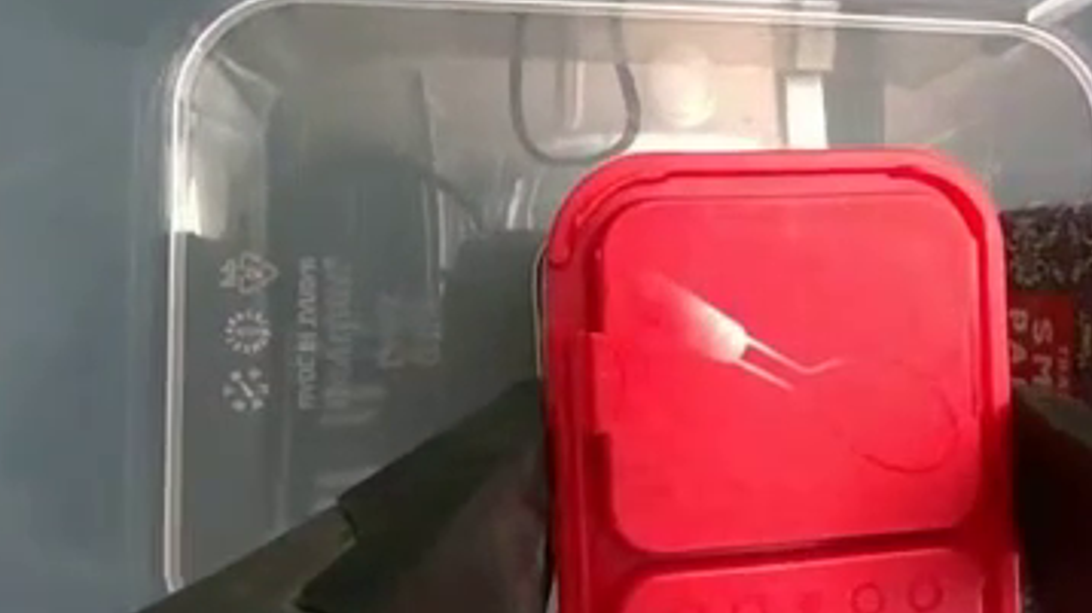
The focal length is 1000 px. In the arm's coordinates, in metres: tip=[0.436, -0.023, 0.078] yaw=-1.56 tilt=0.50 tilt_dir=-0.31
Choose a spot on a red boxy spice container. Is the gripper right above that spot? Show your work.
Red boxy spice container: at (776, 288)
Going straight down, the gripper lands at: (792, 420)
Offset right in the image ~ -0.006 m
Offset up in the image ~ 0.014 m
Image right, in the arm's axes = (cos(yaw), sin(yaw)) = (cos(-1.56), sin(-1.56)) = (0.011, -1.000)
Image up, in the arm's axes = (-sin(yaw), cos(yaw)) = (1.000, 0.011)
Move = offset right * image right + offset up * image up = -0.006 * (0.011, -1.000) + 0.014 * (1.000, 0.011) = (0.014, 0.006) m
Goal = tip + move = (0.436, -0.023) + (0.014, 0.006) = (0.450, -0.017) m
Distance to move = sqrt(0.014**2 + 0.006**2) = 0.015 m
Lined up (within 0.02 m)? 0.015 < 0.02, so yes
